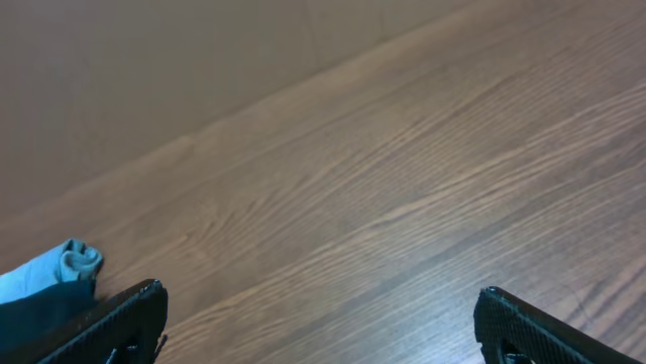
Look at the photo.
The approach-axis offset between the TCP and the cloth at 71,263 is 0.25 m.
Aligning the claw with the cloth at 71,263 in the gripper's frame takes 0.32 m left and 0.20 m down.
